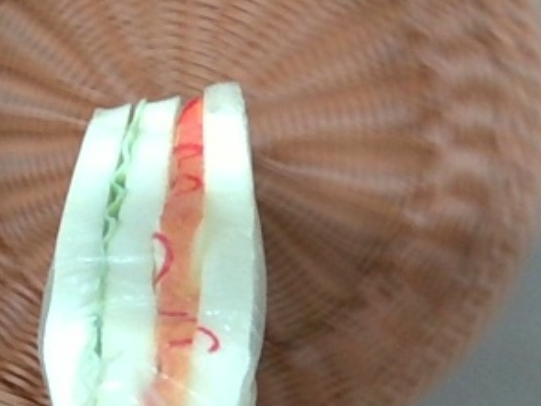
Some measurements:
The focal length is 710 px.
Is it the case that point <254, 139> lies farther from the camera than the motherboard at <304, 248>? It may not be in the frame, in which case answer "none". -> none
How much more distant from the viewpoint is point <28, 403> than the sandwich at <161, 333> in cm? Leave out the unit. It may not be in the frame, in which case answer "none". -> 15.0
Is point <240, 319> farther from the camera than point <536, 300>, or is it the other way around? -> point <536, 300>
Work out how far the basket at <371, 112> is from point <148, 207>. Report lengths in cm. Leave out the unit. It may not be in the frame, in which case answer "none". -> 15.8
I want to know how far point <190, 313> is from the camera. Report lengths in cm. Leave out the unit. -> 16.7
